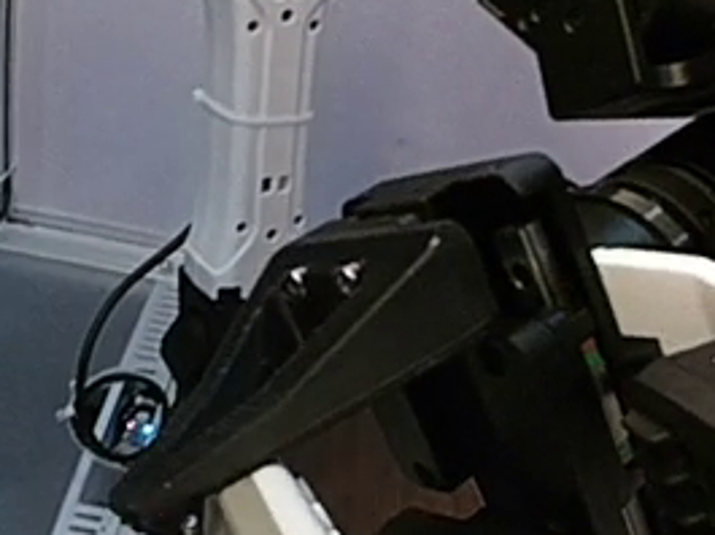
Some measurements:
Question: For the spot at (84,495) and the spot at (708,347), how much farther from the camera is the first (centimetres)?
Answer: 41.2

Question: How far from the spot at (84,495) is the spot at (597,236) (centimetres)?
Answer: 45.0

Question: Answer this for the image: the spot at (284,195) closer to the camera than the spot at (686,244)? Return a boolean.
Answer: false

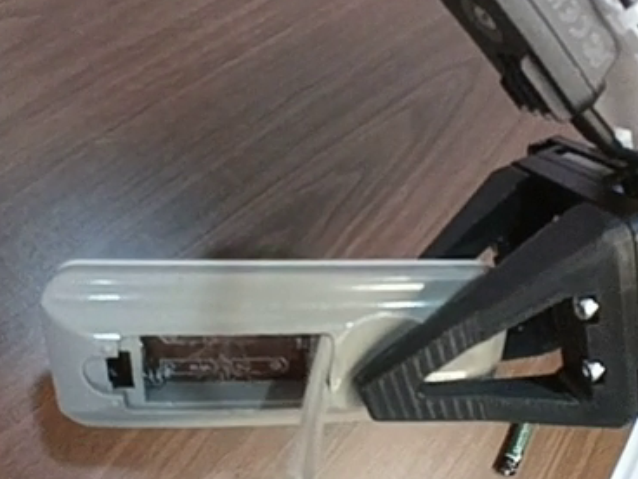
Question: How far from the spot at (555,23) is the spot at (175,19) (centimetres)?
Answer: 25.4

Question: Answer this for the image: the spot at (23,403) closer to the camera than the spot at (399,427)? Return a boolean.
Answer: true

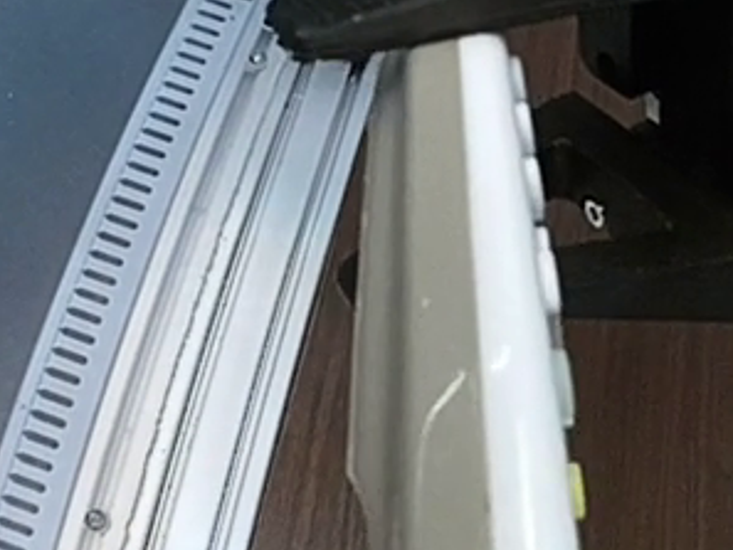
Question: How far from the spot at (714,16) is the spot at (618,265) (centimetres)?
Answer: 5.0

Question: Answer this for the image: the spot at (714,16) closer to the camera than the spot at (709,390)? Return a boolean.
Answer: true

